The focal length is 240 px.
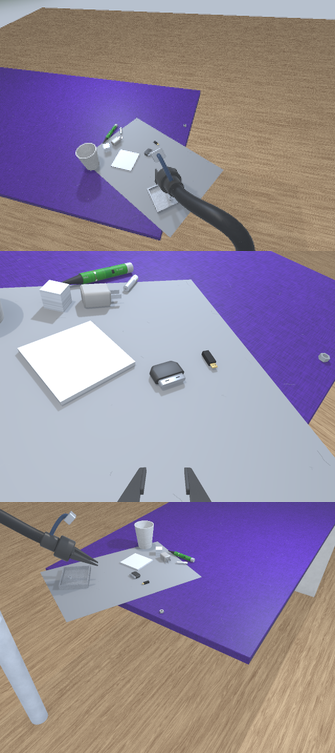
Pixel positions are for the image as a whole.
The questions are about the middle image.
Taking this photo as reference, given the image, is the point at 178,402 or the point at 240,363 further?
the point at 240,363

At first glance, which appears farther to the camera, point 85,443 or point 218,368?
point 218,368

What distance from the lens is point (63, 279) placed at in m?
0.402

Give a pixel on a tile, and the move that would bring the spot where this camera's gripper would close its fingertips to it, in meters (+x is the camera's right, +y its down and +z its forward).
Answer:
[75, 360], offset (-0.105, -0.080, 0.123)

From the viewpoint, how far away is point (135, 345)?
1.060ft

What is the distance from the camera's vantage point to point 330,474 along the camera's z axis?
0.243m

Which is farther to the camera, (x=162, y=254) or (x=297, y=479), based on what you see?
(x=162, y=254)

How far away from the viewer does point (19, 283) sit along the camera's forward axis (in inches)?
14.82

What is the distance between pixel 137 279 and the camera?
1.404ft

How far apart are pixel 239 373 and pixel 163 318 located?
0.466 ft

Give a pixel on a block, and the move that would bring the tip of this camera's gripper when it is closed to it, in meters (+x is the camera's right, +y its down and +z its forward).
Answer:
(56, 296), offset (-0.149, -0.170, 0.168)

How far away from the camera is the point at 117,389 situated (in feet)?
0.891

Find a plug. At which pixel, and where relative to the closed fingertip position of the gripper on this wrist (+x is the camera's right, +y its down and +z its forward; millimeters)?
[167, 373], offset (1, -64, 124)

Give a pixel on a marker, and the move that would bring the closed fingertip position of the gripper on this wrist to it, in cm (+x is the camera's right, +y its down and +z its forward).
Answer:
(100, 274), offset (-11.0, -23.2, 24.6)

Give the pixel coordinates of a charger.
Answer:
[98,295]

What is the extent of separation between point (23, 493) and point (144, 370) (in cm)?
16.8

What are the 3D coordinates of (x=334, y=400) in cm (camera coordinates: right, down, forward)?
(102.0, 14.5, 148.1)

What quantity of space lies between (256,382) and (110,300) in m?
0.240

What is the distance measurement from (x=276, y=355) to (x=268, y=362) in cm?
2.4

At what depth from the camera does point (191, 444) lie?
0.242 metres

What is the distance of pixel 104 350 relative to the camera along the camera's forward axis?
0.300 m

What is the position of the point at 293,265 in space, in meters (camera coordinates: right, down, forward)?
(0.312, -0.273, 0.599)

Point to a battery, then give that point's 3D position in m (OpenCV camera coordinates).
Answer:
(130,283), at (-0.062, -0.157, 0.408)
